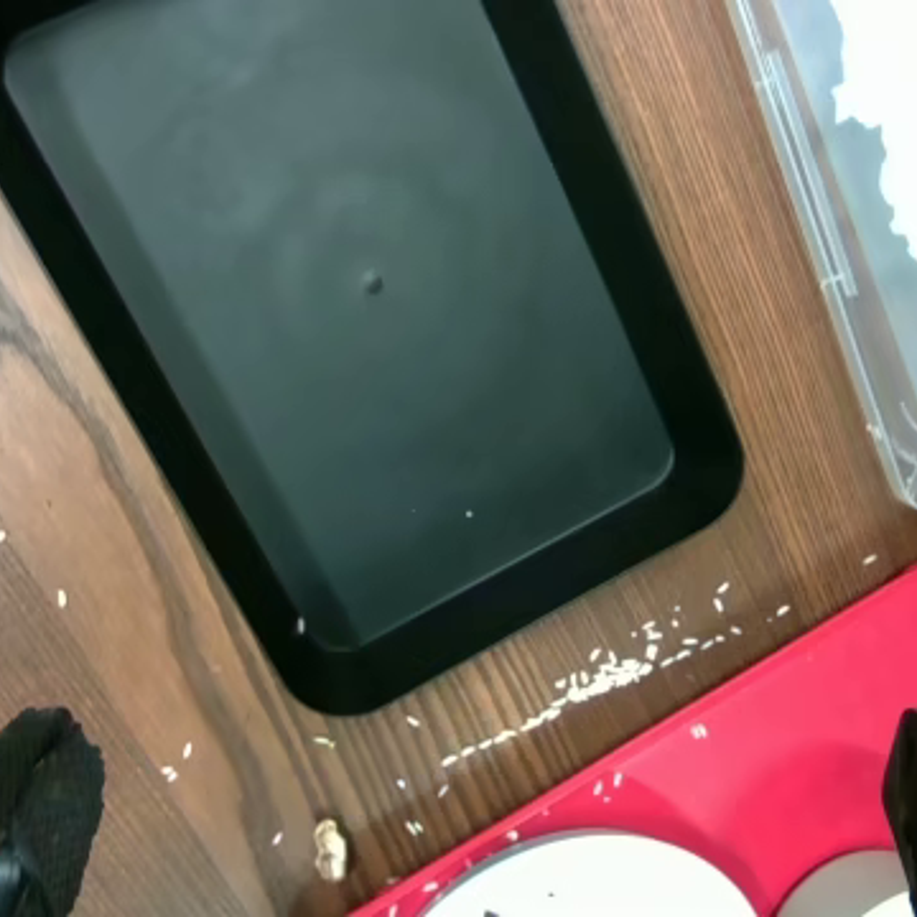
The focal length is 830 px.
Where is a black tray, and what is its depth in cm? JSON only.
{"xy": [314, 179], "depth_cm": 30.3}
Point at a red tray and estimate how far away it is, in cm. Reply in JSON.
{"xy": [750, 778], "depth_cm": 37.3}
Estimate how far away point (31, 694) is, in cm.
30.6
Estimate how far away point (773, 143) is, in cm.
34.0
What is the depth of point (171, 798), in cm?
32.1
